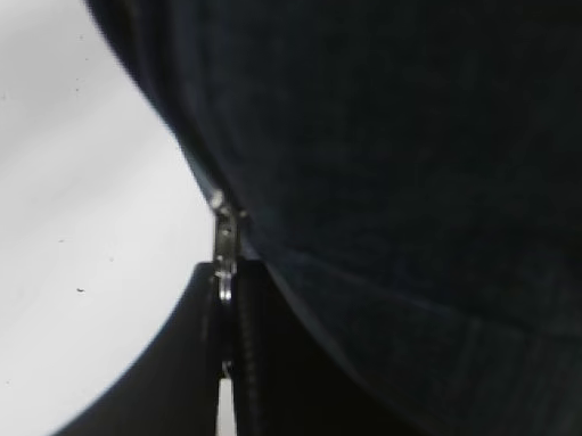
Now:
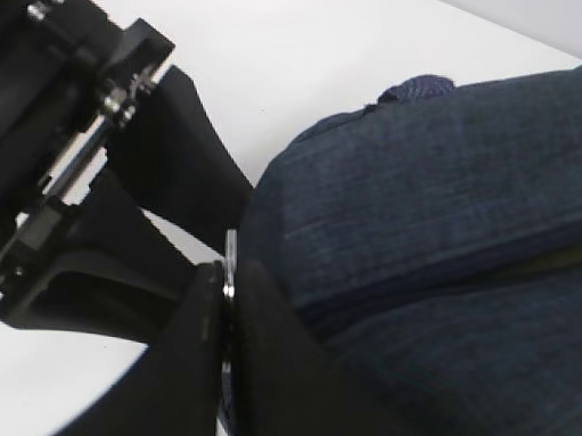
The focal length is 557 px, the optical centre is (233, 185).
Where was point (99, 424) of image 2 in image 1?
on the gripper
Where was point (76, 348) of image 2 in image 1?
[5, 271]
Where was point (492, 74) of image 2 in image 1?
out of view
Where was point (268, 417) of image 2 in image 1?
on the gripper
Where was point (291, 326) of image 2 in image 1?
on the gripper
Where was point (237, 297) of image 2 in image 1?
on the gripper
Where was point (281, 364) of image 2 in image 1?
on the gripper
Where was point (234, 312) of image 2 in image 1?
on the gripper
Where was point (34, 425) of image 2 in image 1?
out of view
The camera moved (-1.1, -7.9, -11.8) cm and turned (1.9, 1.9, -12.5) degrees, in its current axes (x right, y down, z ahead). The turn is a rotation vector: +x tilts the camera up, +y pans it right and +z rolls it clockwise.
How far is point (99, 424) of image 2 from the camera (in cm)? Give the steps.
Same point in image 1: it moves with the camera, so can't triangulate
Depth ≈ 6.6 cm
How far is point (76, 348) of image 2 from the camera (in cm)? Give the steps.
Same point in image 1: (5, 271)
Lens distortion: small
Without the rotation = (5, 271) rotated by (-1.9, -1.9, 12.5) degrees = (-33, 237)
Disparity in y = 237 - 348 = -111 px
Pixels from centre = 237 - 185 = 52 px
Depth = (focal length · move down - pixels from centre · move ahead) / disparity = (557 · (-7.9) - 52 · (-11.8)) / (-111) = (-4400.3 - (-613.6)) / (-111) = -3786.7 / (-111) = 34.1 cm
